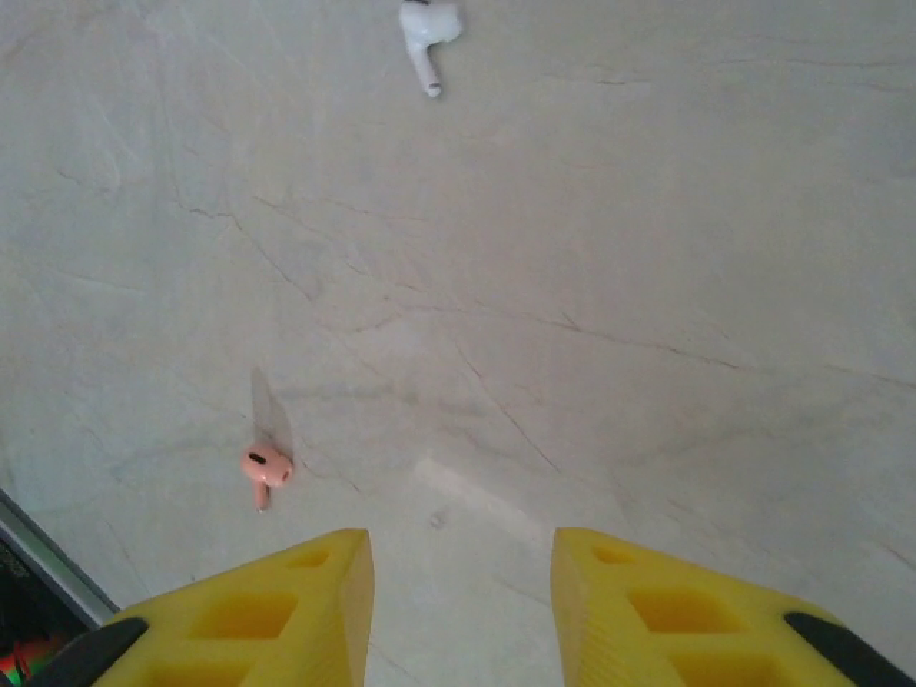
Pointing the TCP at the white earbud at column 427, row 25 means moving it in the image up.
Relative to the end effector, the pink earbud at column 265, row 465 falls on the left.
The lateral move that lines the hand up with the white earbud at column 427, row 25 is 1.1 centimeters left.
The forward offset of the pink earbud at column 265, row 465 from the gripper's fingertips along the gripper's pointing direction is 12.9 centimeters.
Depth-wise, along the approach, the white earbud at column 427, row 25 lies in front of the fingers by 15.7 centimeters.
